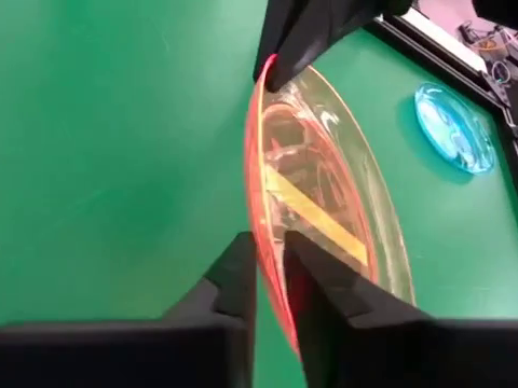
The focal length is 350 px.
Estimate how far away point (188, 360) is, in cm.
3.5
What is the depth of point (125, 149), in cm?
26.5
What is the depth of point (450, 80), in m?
0.591
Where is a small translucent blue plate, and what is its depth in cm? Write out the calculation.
Location: (454, 130)
Endpoints: (416, 92), (491, 167)
Size in pixels = sqrt((491 - 416)**2 + (167 - 92)**2) = 106 px
True size ~ 15.5 cm
Depth = focal length * true size / size in pixels = 350 * 15.5 / 106 = 51.2 cm
